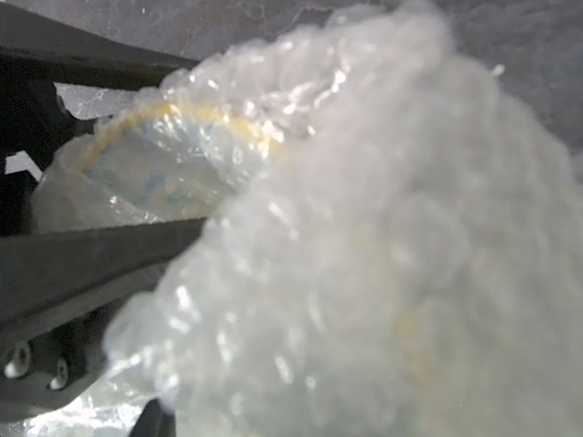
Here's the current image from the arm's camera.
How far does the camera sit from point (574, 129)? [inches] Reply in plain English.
Point (574, 129) sits about 3.8 in away.
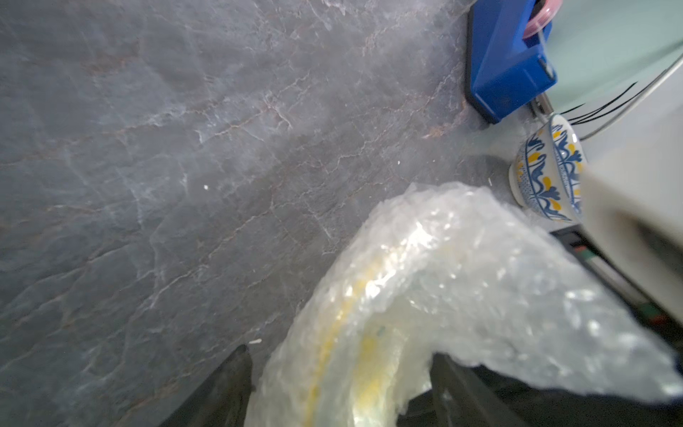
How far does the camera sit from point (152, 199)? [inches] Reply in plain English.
Point (152, 199) sits about 3.9 in away.
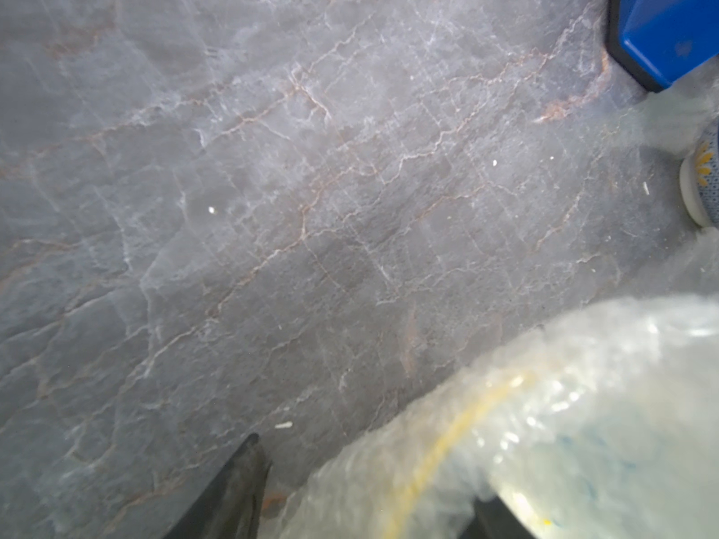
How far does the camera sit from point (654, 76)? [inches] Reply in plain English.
Point (654, 76) sits about 8.6 in away.
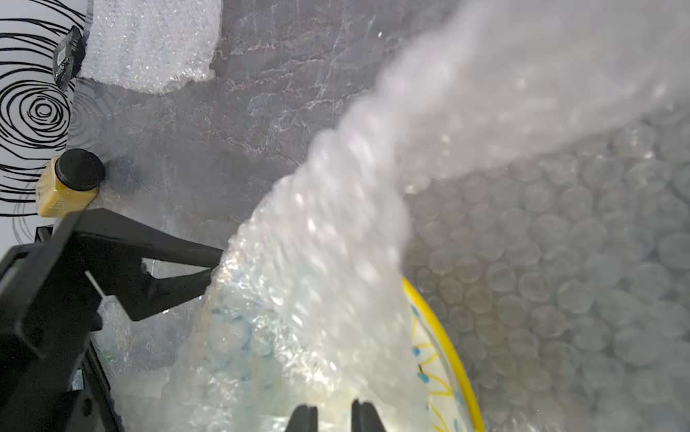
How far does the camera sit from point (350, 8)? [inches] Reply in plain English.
Point (350, 8) sits about 7.0 in away.
